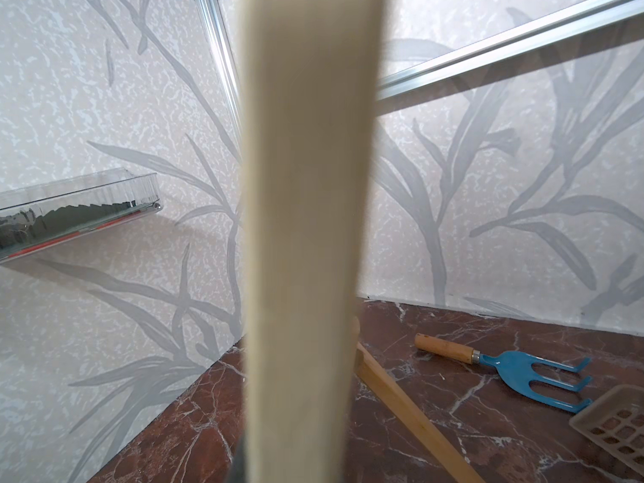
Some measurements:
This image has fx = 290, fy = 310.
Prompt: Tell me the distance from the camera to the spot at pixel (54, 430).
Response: The depth is 0.391 meters.

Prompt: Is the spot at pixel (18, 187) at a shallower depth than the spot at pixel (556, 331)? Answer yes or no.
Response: Yes

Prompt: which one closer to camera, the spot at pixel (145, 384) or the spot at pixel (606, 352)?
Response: That's the spot at pixel (606, 352).

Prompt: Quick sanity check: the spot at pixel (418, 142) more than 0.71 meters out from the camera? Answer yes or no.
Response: No

